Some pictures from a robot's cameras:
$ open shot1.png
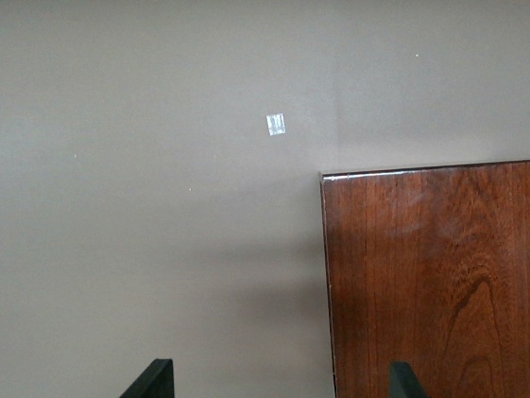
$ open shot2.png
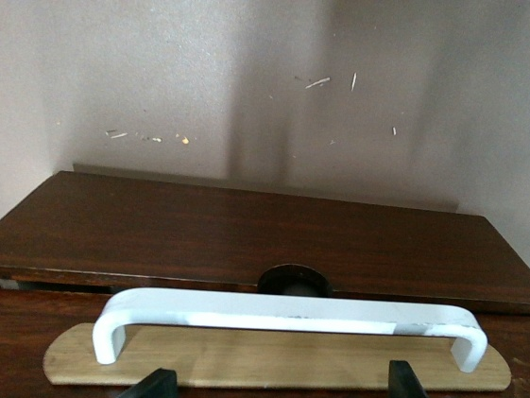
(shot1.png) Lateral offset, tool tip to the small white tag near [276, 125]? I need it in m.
That's 0.034 m left.

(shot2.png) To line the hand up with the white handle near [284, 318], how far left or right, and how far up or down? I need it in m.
Jog 0.002 m right and 0.030 m up.

